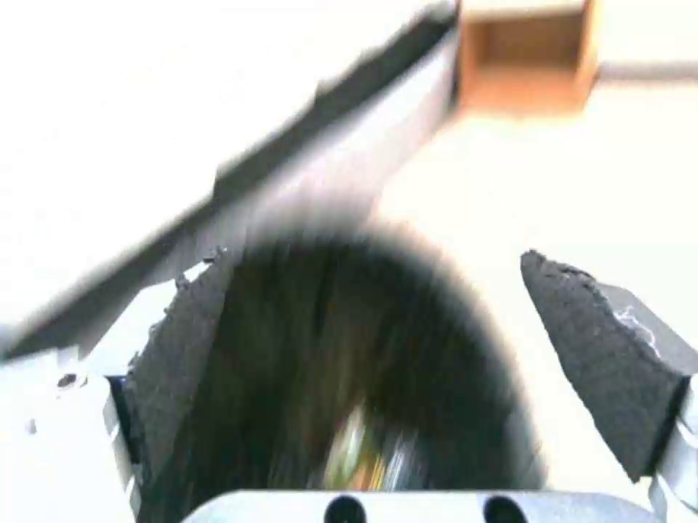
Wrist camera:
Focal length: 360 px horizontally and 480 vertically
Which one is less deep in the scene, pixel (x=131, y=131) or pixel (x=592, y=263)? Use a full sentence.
Between pixel (x=131, y=131) and pixel (x=592, y=263), the lens is nearest to pixel (x=131, y=131).
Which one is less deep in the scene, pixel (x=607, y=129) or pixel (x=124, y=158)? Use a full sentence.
Between pixel (x=607, y=129) and pixel (x=124, y=158), the lens is nearest to pixel (x=124, y=158).
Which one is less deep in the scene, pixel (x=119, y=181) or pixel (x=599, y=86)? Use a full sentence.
Between pixel (x=119, y=181) and pixel (x=599, y=86), the lens is nearest to pixel (x=119, y=181).
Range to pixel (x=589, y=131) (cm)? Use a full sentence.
Pixel (x=589, y=131) is at a depth of 105.5 centimetres.
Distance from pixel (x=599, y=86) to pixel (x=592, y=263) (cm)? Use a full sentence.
Pixel (x=592, y=263) and pixel (x=599, y=86) sit about 82.4 centimetres from each other.
